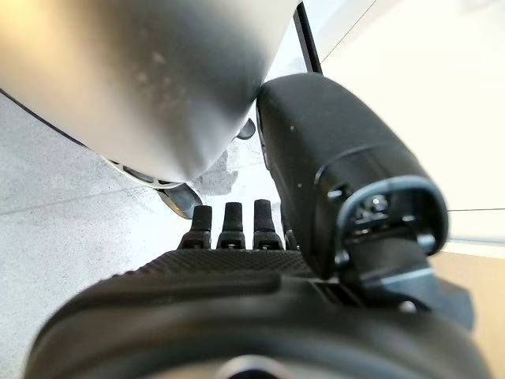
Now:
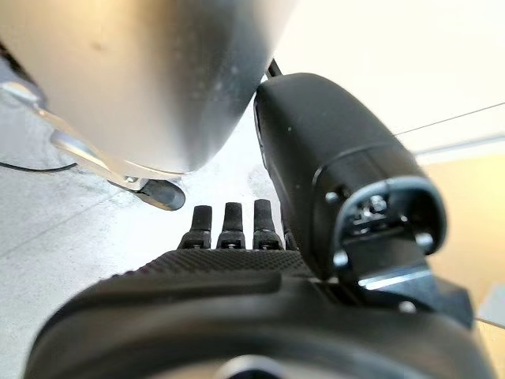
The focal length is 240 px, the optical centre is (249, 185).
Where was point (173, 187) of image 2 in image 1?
[193, 196]
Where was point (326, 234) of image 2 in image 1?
on the gripper
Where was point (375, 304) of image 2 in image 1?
on the gripper
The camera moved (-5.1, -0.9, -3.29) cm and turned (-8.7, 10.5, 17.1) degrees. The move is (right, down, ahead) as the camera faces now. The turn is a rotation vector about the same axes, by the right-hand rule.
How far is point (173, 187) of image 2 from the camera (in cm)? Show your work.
Same point in image 1: (193, 196)
Lens distortion: small
With the camera's turn undone = (193, 196) rotated by (8.7, -10.5, -17.1) degrees = (145, 183)
Shift in x = 145 - 173 = -28 px
Pixels from centre = 145 - 249 = -104 px
Depth = (focal length * move right - pixels from centre * move ahead) / shift = (240 * (-5.1) - (-104) * (-3.29)) / (-28) = (-1224 - 342.16) / (-28) = -1566.16 / (-28) = 55.9 cm
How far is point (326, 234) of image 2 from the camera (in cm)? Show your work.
Same point in image 1: it moves with the camera, so can't triangulate
Depth by eye: about 5.4 cm
